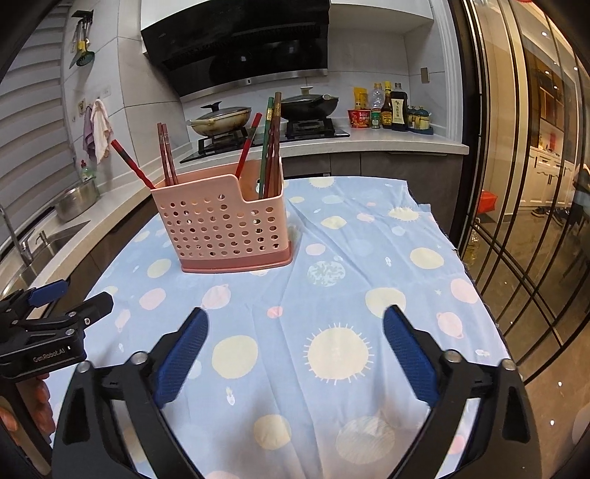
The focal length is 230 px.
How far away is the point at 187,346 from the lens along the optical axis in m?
0.080

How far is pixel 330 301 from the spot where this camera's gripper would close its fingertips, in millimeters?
148

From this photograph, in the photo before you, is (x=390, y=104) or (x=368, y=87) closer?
(x=390, y=104)

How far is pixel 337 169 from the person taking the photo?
84.2 cm

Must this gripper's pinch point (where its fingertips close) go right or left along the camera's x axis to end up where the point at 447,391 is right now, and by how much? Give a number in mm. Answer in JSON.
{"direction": "right", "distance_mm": 42}

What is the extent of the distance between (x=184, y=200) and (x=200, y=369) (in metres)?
0.208

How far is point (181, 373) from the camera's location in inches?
2.80

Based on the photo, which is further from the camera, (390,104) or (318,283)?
(390,104)

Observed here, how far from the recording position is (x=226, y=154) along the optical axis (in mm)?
825

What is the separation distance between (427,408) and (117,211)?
0.823 m

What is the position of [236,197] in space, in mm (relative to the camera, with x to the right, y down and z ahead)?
(-74, -62, 270)

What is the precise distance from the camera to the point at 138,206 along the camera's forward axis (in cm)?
65.2

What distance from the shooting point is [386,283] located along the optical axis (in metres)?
0.280

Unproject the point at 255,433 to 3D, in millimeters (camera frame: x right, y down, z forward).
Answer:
(-36, 162, 149)

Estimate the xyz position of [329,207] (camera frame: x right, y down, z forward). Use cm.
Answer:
(6.8, -8.4, 46.7)

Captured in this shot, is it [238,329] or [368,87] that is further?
[368,87]

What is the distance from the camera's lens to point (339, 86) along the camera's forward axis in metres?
1.095

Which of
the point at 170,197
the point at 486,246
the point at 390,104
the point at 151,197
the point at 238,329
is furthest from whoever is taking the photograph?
the point at 390,104

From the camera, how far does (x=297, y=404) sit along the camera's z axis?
6.75 inches

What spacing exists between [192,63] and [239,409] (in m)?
1.431

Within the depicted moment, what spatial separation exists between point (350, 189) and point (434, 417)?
0.528 meters

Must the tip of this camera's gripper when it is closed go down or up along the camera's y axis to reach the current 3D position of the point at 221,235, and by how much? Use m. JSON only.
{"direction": "up", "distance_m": 0.053}

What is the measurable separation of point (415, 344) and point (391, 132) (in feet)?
3.701

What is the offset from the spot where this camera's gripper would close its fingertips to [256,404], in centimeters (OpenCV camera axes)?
(-3.8, 10.8, 4.5)

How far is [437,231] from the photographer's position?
1.189ft

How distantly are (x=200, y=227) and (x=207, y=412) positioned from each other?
0.232m

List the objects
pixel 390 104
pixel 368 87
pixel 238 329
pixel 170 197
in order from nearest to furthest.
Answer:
pixel 238 329, pixel 170 197, pixel 390 104, pixel 368 87
